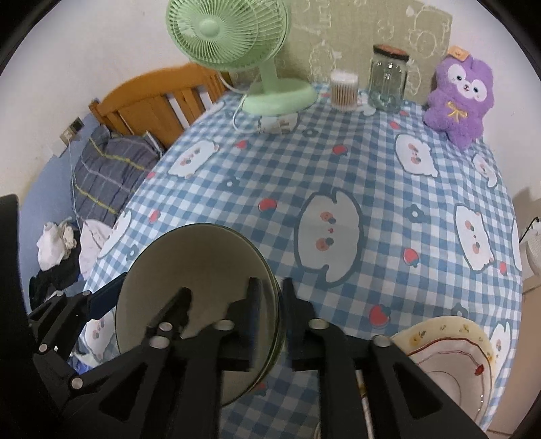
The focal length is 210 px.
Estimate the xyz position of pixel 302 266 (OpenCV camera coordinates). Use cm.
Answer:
(3.6, 3.7, 22.2)

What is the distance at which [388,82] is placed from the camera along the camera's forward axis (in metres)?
0.27

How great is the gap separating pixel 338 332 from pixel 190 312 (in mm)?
117

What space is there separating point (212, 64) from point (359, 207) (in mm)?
342

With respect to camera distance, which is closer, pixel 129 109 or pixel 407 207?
pixel 407 207

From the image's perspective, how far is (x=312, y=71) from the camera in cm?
39.4

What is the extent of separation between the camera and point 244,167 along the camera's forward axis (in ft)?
1.01

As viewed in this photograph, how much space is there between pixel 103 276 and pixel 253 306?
321 mm

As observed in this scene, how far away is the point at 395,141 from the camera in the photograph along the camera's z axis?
287mm

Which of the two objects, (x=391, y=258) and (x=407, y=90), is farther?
(x=407, y=90)

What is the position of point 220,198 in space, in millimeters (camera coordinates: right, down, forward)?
(-69, -48, 288)

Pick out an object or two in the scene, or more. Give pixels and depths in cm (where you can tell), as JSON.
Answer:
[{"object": "glass jar", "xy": [387, 81]}, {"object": "purple plush toy", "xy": [456, 101]}, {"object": "green fan", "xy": [267, 78], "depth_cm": 35.2}, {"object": "cotton swab box", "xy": [344, 90], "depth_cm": 30.3}]

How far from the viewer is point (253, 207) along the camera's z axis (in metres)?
0.27

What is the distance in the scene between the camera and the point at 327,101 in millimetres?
369

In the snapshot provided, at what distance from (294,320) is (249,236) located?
17.3 centimetres

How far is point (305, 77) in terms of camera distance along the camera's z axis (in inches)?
16.49

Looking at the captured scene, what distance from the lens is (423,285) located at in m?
0.18

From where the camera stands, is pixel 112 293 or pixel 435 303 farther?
pixel 435 303
